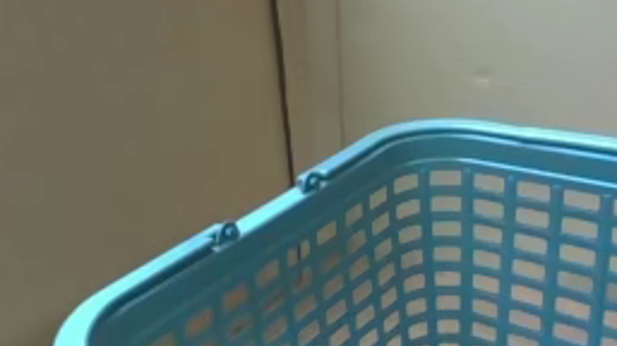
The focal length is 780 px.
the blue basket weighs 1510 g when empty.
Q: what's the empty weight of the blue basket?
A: the blue basket weighs 1510 g when empty.
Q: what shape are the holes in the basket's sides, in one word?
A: rectangular
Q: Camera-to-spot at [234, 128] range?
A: 35.3 inches
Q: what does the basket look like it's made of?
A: plastic
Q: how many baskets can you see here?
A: just one
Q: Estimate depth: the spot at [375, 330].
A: 27.4 inches
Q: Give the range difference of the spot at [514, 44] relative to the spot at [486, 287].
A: 6.9 inches
